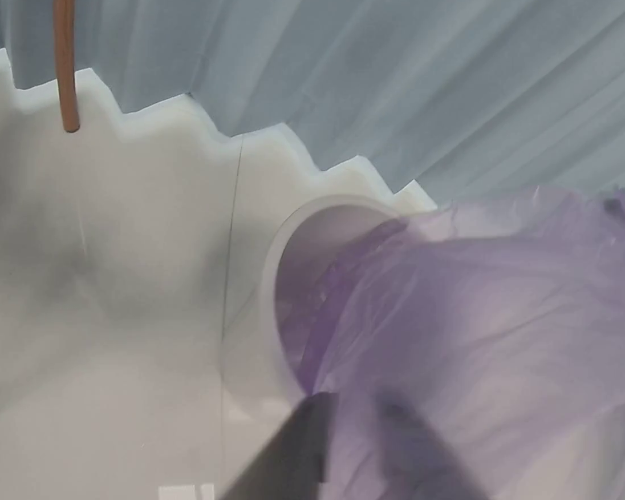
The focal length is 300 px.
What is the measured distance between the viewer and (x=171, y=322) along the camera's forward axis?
0.368 m

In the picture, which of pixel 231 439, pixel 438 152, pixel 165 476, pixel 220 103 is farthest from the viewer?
pixel 438 152

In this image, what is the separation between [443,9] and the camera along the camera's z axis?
31.2 cm

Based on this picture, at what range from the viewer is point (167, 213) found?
17.00 inches

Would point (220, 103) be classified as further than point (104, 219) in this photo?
Yes

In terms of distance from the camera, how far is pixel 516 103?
1.663 ft

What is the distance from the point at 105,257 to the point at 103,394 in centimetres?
17.3

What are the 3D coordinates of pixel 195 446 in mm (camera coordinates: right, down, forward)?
(-145, 236, 310)

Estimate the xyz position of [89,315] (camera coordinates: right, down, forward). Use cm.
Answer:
(-27.6, 8.1, 31.7)

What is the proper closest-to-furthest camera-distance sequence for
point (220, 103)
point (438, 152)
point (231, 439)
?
point (231, 439), point (220, 103), point (438, 152)

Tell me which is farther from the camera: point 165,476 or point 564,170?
point 564,170

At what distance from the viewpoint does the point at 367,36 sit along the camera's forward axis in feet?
1.280

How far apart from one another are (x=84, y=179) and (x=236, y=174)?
0.256 metres

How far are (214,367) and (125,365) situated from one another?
111 millimetres

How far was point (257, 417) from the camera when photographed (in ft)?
1.194

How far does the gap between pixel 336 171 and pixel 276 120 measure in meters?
0.189

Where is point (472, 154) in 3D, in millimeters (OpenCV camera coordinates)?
(387, -234, 636)

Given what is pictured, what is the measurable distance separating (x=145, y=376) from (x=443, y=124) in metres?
0.653

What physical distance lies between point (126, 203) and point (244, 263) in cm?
20.3

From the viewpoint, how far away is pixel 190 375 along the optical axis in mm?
351

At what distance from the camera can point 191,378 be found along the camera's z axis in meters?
0.349

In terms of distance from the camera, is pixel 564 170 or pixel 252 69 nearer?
pixel 252 69

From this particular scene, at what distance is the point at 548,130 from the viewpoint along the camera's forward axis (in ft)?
1.660
